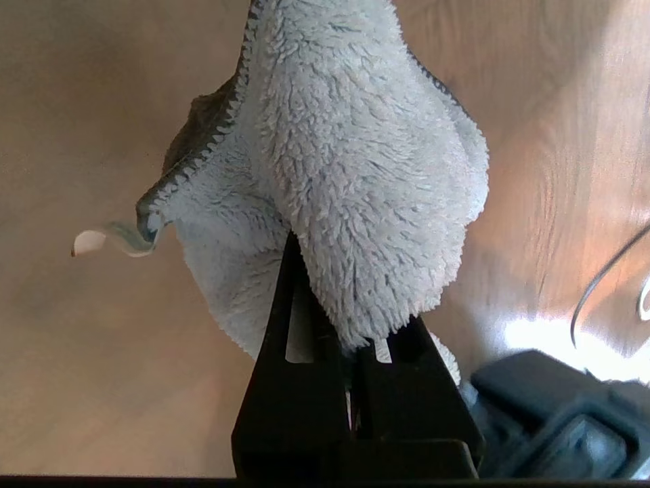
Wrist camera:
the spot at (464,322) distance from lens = 0.58 metres
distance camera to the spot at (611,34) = 0.54 metres
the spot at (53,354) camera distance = 0.30 metres
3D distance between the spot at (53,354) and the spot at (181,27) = 0.24 metres
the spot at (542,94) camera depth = 0.50 metres
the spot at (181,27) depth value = 0.29 metres
